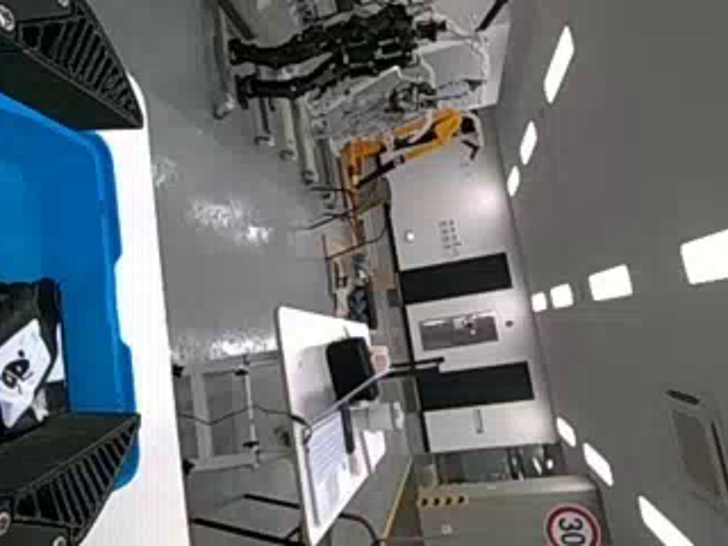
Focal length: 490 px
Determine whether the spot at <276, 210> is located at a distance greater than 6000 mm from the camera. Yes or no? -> no
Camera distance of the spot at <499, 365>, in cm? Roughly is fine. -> roughly 814 cm
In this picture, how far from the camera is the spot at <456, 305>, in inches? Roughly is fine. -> roughly 321 in
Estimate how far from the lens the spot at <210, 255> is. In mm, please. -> roughly 2476 mm
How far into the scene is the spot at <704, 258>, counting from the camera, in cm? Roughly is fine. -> roughly 327 cm
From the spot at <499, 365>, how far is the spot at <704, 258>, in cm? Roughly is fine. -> roughly 512 cm
